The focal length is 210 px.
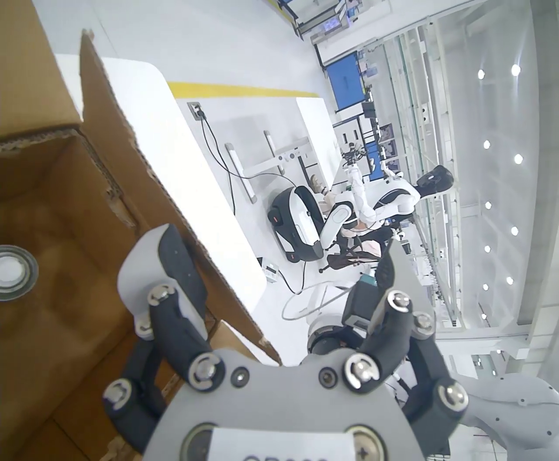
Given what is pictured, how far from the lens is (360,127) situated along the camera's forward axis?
8.260 ft

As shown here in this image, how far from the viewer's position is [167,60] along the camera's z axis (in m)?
1.207

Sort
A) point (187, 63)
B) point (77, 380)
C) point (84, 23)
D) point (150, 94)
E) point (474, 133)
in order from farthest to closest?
1. point (474, 133)
2. point (187, 63)
3. point (84, 23)
4. point (150, 94)
5. point (77, 380)

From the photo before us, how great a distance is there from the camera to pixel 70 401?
0.205 metres

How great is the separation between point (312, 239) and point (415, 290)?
1.817m

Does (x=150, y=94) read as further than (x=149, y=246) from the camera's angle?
Yes

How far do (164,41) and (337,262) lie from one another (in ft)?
8.644

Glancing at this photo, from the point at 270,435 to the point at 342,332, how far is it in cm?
21.2

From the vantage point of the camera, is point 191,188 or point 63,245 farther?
point 191,188

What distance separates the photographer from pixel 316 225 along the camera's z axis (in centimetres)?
201.5

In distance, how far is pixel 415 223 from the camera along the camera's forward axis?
233.75 inches

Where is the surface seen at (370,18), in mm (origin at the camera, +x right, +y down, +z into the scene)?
(1905, -4765, 4320)

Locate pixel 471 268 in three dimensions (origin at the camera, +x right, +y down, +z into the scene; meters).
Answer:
(5.569, 1.139, 5.996)

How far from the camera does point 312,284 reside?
2.464 m

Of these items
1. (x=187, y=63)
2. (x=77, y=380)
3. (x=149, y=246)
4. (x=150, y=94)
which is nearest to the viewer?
(x=149, y=246)

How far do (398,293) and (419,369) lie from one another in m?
0.028

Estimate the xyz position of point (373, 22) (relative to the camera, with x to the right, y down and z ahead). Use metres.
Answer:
(1.968, -4.701, 4.367)

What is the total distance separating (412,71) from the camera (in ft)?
16.115

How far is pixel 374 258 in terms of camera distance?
256.9cm

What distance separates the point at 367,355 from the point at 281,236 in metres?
1.939

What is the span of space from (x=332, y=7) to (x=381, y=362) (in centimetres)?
588.8

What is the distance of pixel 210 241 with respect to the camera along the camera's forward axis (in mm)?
461

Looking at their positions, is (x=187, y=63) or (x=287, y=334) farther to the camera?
(x=287, y=334)
